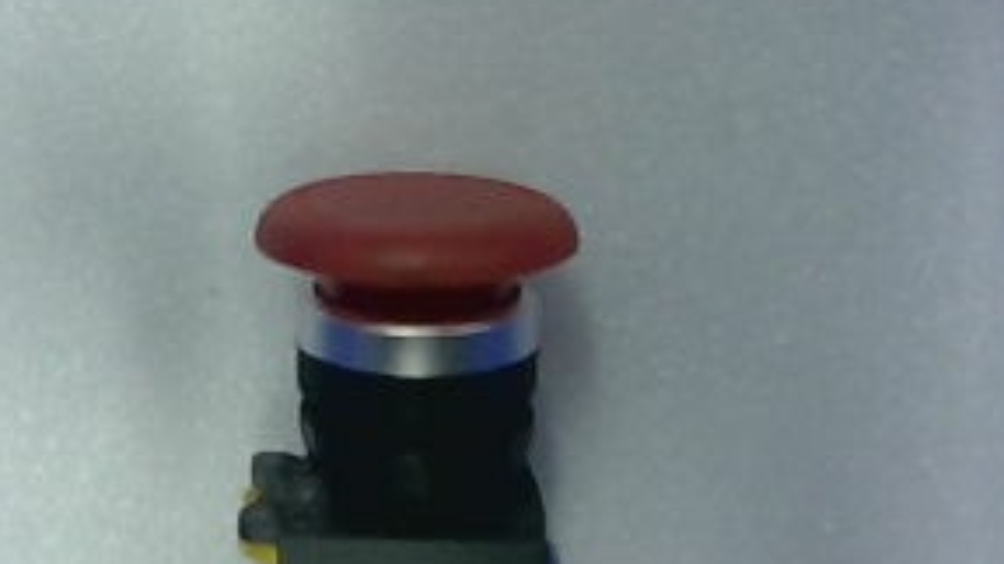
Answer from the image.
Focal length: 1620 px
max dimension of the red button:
36 mm
